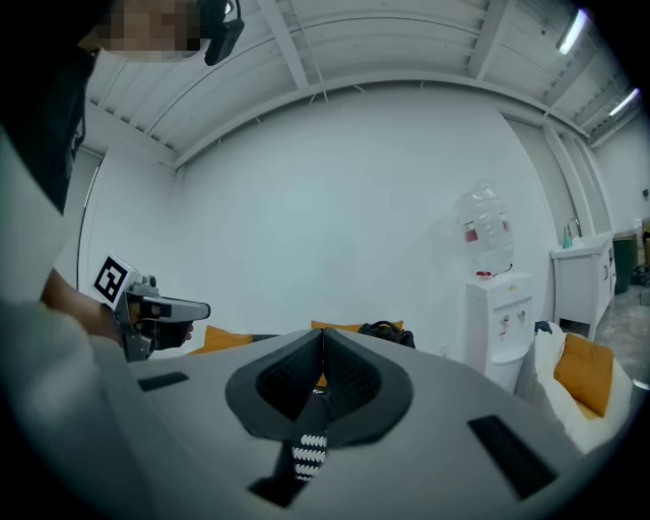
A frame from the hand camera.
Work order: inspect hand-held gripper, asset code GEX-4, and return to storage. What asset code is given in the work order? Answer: GEX-4
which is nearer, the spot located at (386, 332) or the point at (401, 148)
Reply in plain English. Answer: The spot located at (386, 332).
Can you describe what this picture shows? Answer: A wide-angle view over a gripper shows a white-walled room with a water dispenser, white seating with orange cushions, a white cabinet and, on the left, a person with a hand-held device.
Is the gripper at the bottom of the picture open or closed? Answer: The gripper looks closed or nearly closed, with its two dark jaws close together.
